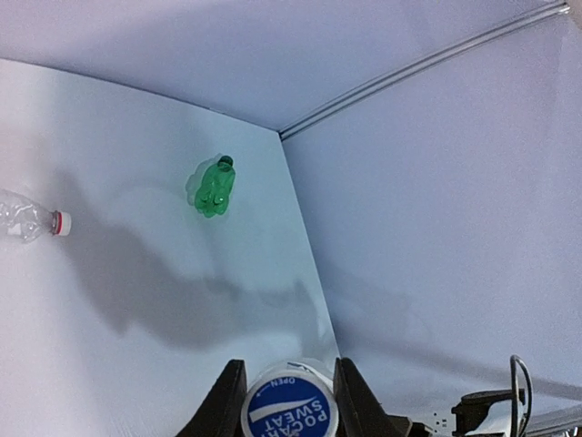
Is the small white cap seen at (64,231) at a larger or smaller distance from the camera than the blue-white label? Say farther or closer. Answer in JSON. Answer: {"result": "farther"}
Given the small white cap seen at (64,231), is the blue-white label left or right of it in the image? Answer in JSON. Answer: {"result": "right"}
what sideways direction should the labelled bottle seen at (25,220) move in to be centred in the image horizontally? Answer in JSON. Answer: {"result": "right"}
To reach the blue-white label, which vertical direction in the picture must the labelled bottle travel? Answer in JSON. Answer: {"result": "down"}
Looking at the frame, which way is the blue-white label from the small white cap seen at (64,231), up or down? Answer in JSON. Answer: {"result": "down"}
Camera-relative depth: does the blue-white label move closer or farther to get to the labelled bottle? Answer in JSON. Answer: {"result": "farther"}
